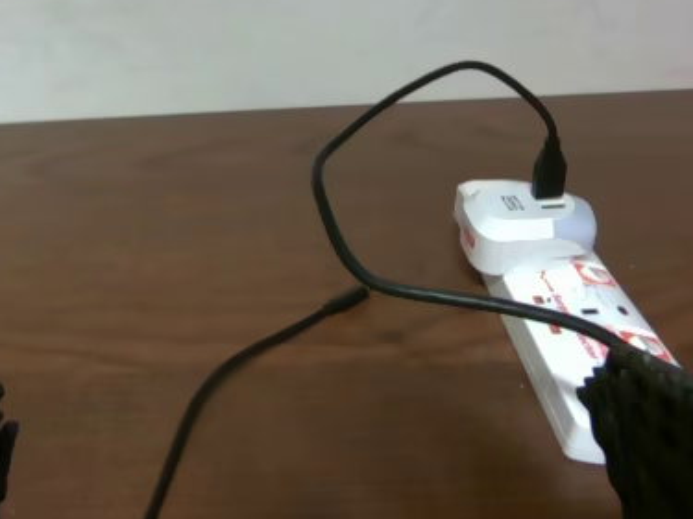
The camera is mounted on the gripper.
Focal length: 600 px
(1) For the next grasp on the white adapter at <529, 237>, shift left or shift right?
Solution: Right.
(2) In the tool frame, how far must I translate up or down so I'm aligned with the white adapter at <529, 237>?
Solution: Down: 8.3 centimetres.
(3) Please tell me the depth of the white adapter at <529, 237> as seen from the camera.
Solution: 32.7 centimetres.
